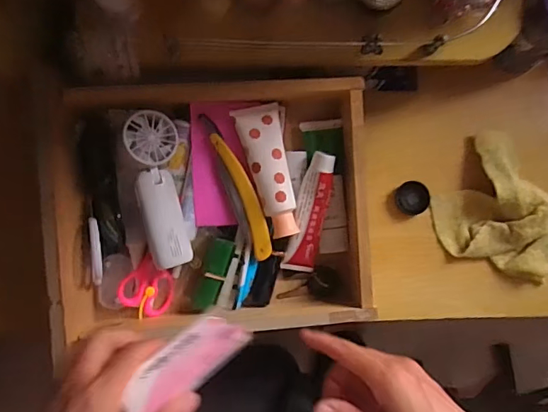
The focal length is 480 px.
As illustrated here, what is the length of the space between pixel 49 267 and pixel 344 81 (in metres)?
0.330

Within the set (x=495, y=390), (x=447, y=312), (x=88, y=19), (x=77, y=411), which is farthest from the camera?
(x=495, y=390)

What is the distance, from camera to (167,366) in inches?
13.03

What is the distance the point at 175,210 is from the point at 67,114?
0.451 ft

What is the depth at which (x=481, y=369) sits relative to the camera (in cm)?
109.6

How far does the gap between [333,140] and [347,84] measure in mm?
68

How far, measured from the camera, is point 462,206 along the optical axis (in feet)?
1.814

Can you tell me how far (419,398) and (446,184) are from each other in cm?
32.0

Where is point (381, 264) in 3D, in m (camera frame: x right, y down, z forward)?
(0.126, 0.069, 0.554)

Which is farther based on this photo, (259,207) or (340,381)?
(259,207)

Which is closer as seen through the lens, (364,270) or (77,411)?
(77,411)

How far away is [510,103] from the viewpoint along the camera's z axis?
57.4 cm

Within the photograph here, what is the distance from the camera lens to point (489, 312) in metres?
0.542

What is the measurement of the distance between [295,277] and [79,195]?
0.240m

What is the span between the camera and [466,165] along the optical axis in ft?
1.820

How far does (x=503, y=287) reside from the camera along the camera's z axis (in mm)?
545

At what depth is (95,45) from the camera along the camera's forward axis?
18.68 inches

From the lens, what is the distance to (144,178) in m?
0.475

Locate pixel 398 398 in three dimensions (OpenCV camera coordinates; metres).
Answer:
(0.081, 0.124, 0.306)

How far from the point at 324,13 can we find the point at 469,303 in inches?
14.12

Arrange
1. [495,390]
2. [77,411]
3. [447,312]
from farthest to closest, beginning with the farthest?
[495,390], [447,312], [77,411]

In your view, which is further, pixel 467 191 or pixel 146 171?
pixel 467 191

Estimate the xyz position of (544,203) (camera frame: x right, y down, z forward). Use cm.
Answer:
(30.4, -0.3, 52.2)
